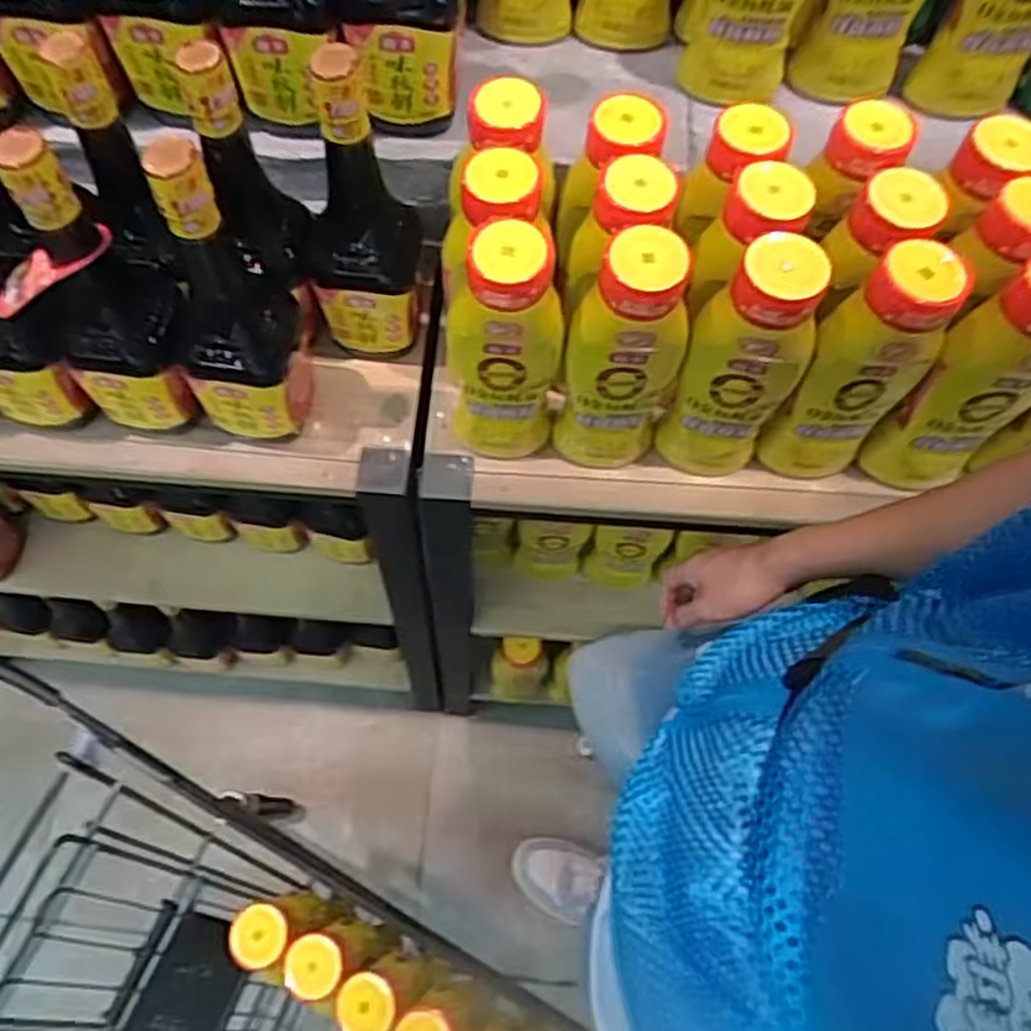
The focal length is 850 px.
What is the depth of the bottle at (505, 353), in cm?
60.7
